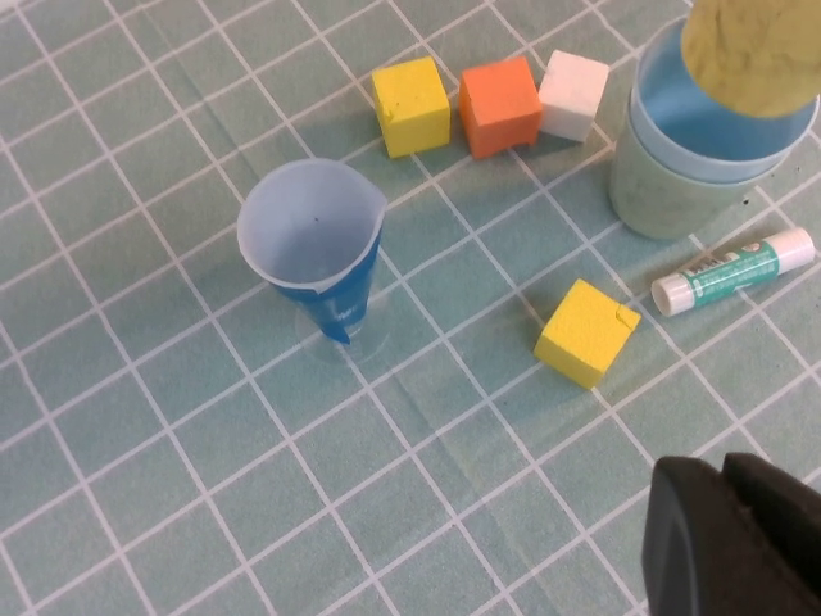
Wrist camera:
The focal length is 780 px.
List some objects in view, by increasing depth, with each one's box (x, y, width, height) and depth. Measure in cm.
- blue plastic cup: [629, 18, 189, 166], 32.6 cm
- blue plastic cup: [237, 159, 150, 186], 34.2 cm
- yellow cube: [534, 280, 107, 109], 37.3 cm
- lip balm tube: [652, 228, 164, 88], 40.0 cm
- orange cube: [459, 56, 84, 103], 41.1 cm
- yellow cube: [372, 56, 78, 102], 41.4 cm
- white cube: [539, 50, 70, 91], 42.4 cm

